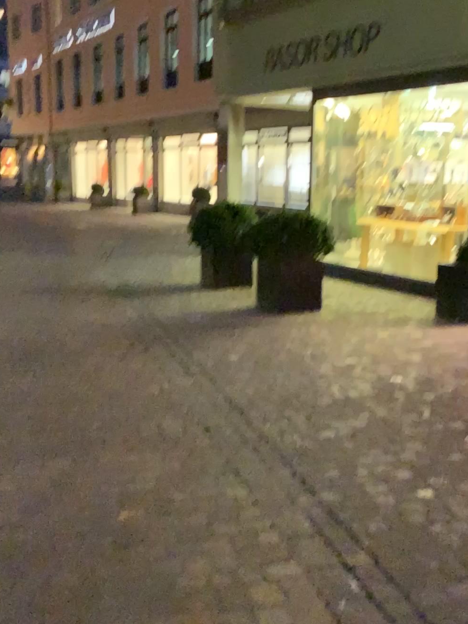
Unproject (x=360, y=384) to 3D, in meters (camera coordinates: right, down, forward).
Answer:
(0.80, 0.47, 4.74)

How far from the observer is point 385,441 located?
12.2 feet

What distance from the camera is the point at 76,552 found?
256 centimetres

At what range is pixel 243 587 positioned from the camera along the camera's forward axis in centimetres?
238

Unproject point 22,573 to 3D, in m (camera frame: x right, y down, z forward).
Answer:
(-0.67, 0.83, 2.41)

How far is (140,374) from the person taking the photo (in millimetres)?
4925

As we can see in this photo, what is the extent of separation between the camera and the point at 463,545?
2644 mm

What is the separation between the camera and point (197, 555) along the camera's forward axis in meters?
2.58

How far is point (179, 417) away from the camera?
408 cm

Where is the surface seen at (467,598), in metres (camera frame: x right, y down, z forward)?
(0.73, 0.90, 2.31)

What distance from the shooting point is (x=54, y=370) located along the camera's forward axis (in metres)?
4.96

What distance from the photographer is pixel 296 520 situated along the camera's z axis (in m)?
2.88
